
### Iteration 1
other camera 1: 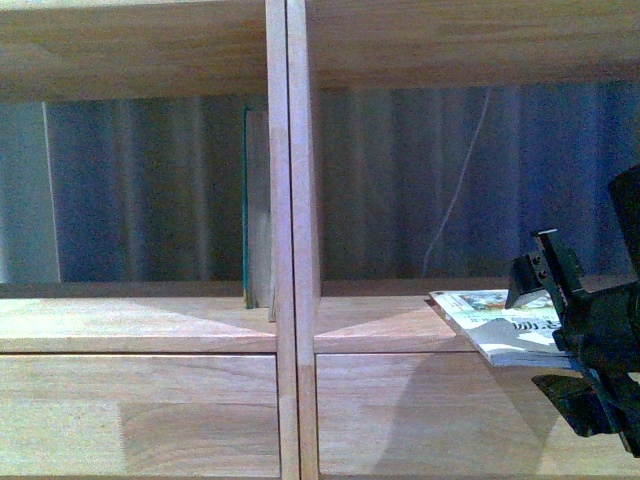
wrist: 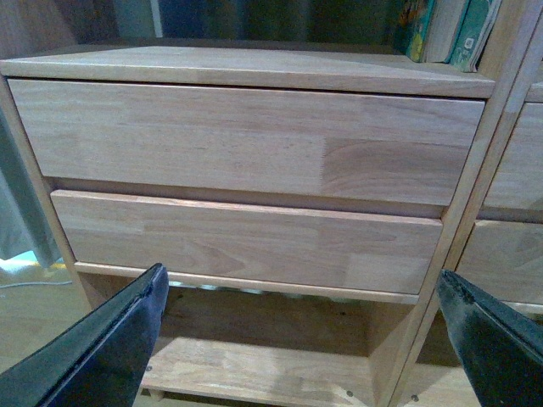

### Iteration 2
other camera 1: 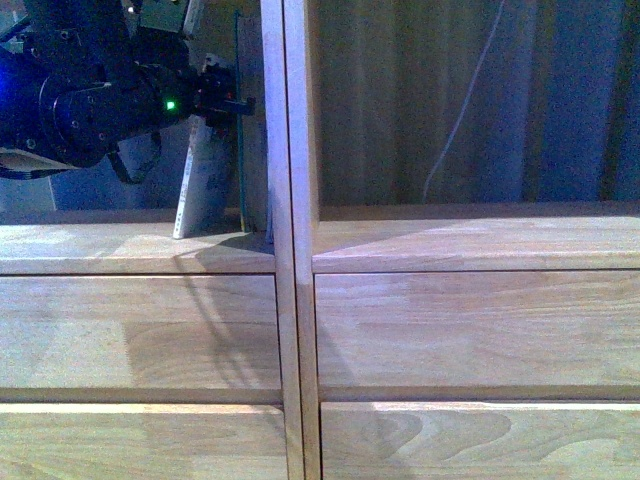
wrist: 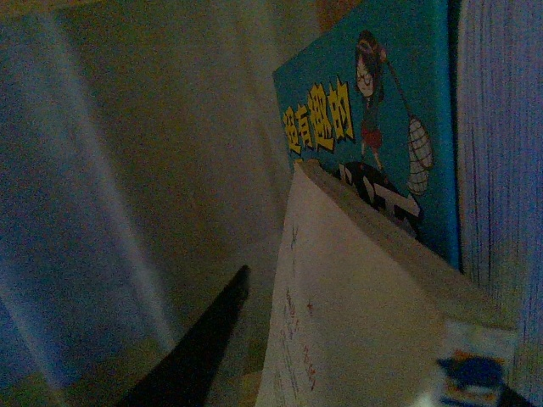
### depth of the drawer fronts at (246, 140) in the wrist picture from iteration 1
The drawer fronts at (246, 140) in the wrist picture from iteration 1 sits 41 cm from the camera.

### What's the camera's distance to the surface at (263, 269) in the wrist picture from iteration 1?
Relative to the camera, the surface at (263, 269) in the wrist picture from iteration 1 sits at a depth of 52 cm.

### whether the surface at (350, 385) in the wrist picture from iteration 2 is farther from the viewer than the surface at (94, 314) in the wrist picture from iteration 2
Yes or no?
no

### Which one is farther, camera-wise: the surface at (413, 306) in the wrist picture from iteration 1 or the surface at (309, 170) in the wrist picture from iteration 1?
From the camera's viewpoint, the farther of the surface at (413, 306) in the wrist picture from iteration 1 and the surface at (309, 170) in the wrist picture from iteration 1 is the surface at (413, 306) in the wrist picture from iteration 1.

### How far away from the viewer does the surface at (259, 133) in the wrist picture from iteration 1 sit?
The camera sees the surface at (259, 133) in the wrist picture from iteration 1 at a depth of 40 cm.

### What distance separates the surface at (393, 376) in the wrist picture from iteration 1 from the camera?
Measured from the camera, the surface at (393, 376) in the wrist picture from iteration 1 is 64 cm away.

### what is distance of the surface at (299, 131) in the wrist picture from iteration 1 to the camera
The surface at (299, 131) in the wrist picture from iteration 1 appears at a camera distance of 40 cm.

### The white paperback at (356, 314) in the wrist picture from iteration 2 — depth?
The white paperback at (356, 314) in the wrist picture from iteration 2 is at a depth of 7 cm.

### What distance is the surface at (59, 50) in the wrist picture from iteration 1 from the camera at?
The estimated depth of the surface at (59, 50) in the wrist picture from iteration 1 from the camera is 48 cm.

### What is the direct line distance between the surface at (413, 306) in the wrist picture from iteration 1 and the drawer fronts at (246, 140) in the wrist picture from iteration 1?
The distance of the surface at (413, 306) in the wrist picture from iteration 1 from the drawer fronts at (246, 140) in the wrist picture from iteration 1 is about 37 cm.

